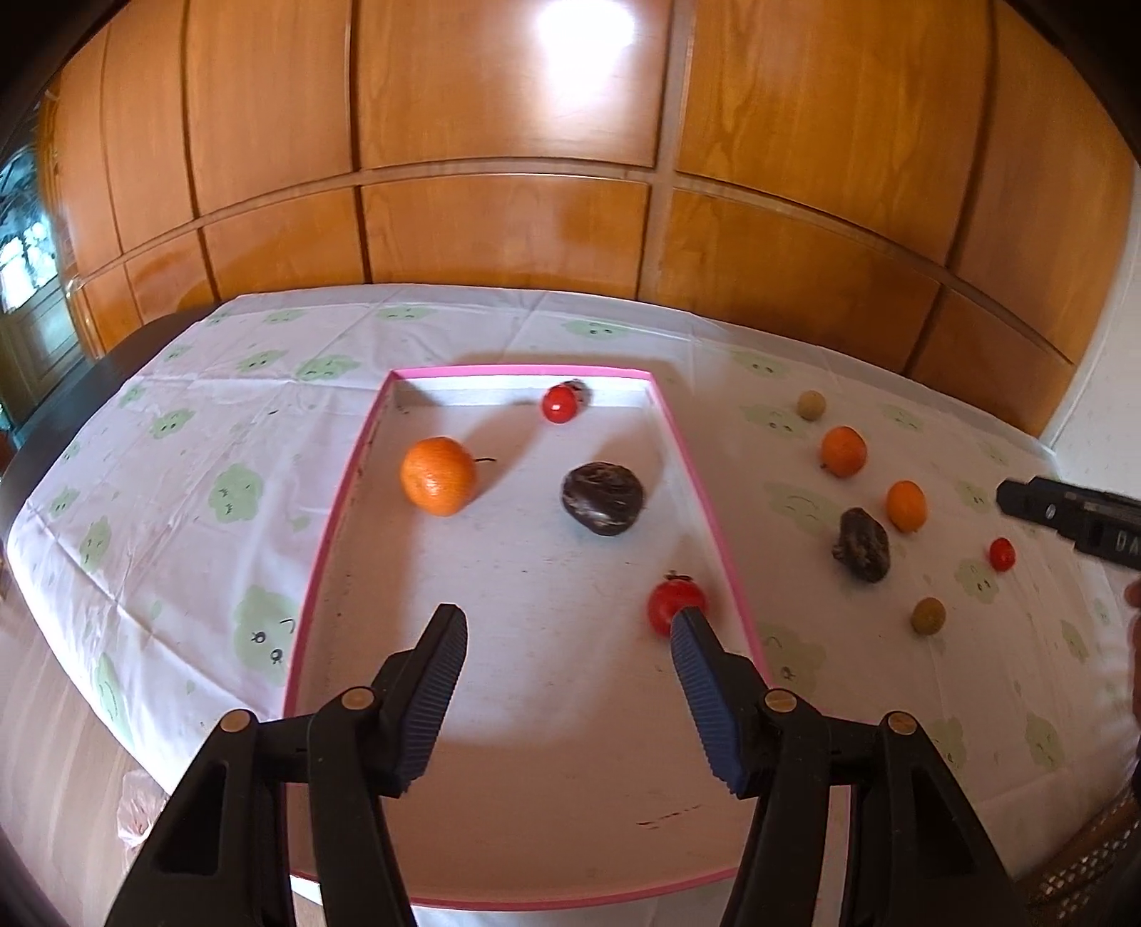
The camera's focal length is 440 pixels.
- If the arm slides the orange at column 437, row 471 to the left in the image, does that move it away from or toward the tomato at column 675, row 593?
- away from
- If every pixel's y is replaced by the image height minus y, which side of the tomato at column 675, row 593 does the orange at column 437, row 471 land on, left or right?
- left
